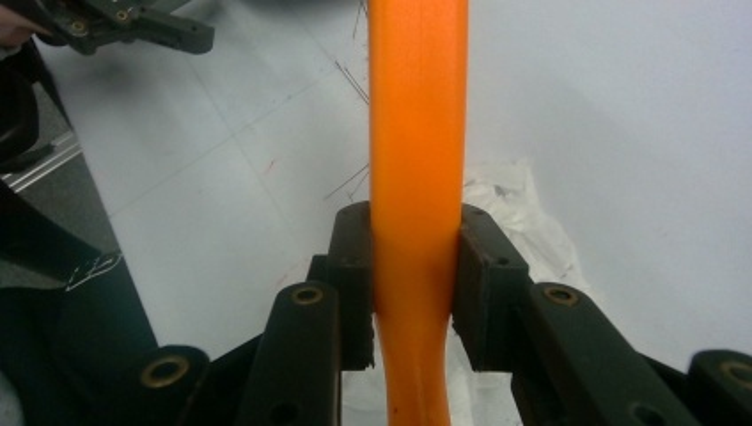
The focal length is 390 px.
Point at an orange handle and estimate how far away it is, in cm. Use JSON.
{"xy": [415, 27], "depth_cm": 8.0}
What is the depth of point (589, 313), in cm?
6.6
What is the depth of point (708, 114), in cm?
23.4
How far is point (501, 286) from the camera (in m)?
0.07
